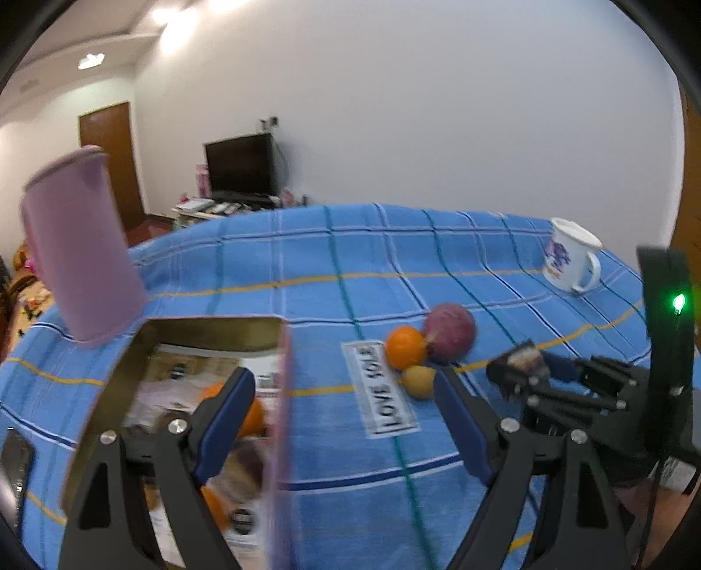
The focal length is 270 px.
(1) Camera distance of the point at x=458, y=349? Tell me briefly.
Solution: In this image, the depth of the point at x=458, y=349 is roughly 203 mm.
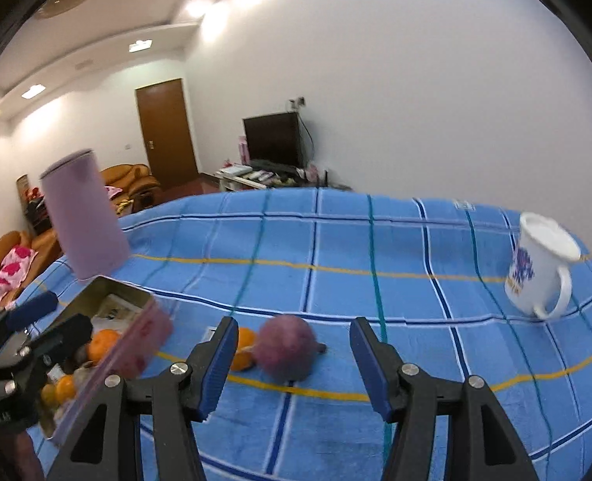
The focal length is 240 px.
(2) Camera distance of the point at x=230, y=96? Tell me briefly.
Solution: In this image, the depth of the point at x=230, y=96 is roughly 2337 mm.
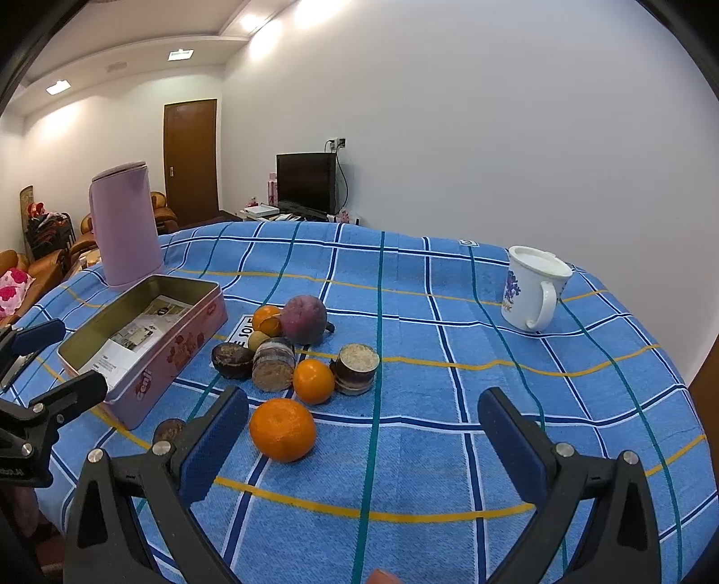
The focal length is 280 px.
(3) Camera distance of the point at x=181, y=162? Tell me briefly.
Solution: In this image, the depth of the point at x=181, y=162 is roughly 3055 mm.
